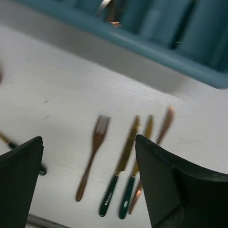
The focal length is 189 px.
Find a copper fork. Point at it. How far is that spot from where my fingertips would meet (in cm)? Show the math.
Where the fingertips would meet: at (88, 139), depth ~ 14.9 cm
Copper fork: at (95, 145), depth ~ 33.2 cm
Ahead = object depth - fingertip depth = 33.2 - 14.9 = 18.3 cm
Right of the fingertips ~ 0.6 cm
Down from the fingertips ~ 3.3 cm
Distance = sqrt(ahead**2 + right**2 + down**2) = sqrt(18.3**2 + 0.6**2 + 3.3**2) = 18.6 cm
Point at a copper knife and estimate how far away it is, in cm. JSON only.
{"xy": [163, 126], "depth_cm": 33.5}
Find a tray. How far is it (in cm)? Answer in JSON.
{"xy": [166, 54], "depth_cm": 23.4}
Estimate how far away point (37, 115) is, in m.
0.328
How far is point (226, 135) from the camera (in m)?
0.340
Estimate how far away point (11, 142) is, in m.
0.330
